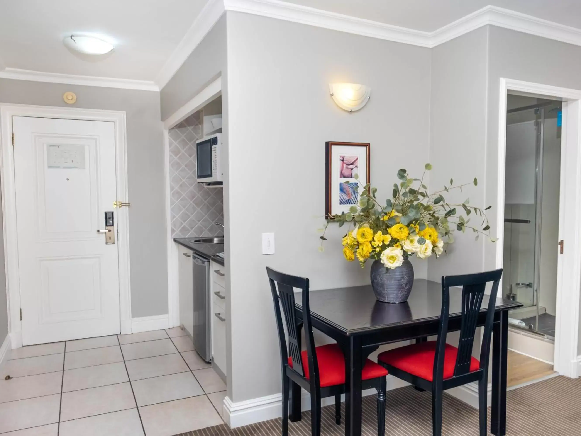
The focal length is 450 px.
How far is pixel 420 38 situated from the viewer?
2.90 m

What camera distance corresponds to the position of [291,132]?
260 cm

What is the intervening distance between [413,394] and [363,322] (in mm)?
1213

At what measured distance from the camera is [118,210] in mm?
4182

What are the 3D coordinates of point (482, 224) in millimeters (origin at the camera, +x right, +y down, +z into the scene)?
(1129, 36, 2604)

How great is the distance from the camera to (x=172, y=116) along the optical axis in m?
3.86

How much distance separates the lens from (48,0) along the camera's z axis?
7.94 ft

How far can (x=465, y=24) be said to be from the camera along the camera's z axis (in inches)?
104

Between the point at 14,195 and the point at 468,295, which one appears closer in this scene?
the point at 468,295

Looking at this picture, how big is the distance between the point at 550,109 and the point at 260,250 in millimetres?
2817

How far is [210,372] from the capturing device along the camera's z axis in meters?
3.30

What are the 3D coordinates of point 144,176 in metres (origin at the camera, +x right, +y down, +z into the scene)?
(-1.37, -0.39, 4.27)

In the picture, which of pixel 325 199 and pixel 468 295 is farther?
pixel 325 199

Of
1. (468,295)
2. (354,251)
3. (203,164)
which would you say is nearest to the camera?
(468,295)

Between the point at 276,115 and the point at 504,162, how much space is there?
136 cm

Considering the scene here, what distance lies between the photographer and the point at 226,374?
264 centimetres

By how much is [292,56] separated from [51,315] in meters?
3.14

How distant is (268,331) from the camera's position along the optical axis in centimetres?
260

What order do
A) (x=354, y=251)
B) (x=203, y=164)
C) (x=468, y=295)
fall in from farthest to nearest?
(x=203, y=164), (x=354, y=251), (x=468, y=295)

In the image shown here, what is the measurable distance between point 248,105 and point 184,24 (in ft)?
2.55

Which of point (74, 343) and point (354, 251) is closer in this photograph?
point (354, 251)

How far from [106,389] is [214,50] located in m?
2.31

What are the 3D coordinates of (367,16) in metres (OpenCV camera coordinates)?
(0.45, -1.18, 2.62)
